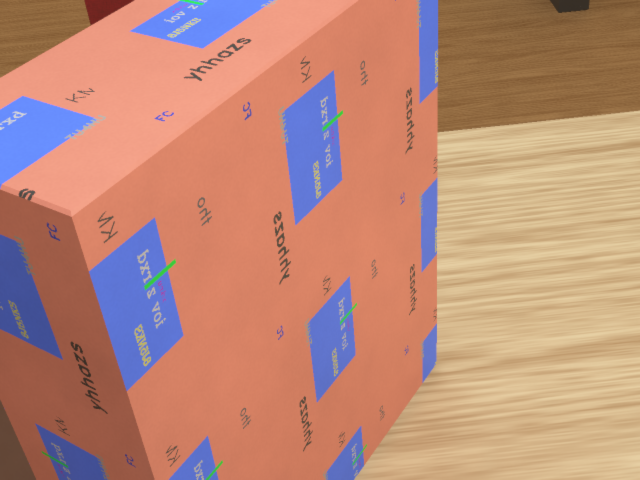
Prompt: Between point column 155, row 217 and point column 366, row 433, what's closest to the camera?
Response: Point column 155, row 217

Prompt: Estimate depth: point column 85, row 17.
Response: 101.3 inches

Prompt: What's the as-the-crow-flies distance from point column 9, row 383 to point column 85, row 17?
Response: 98.2 inches

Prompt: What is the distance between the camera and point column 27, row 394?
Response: 9.7 inches

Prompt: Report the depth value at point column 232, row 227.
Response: 9.0 inches

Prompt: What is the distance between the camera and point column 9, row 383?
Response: 9.8 inches

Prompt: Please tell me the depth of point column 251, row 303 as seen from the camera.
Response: 9.7 inches

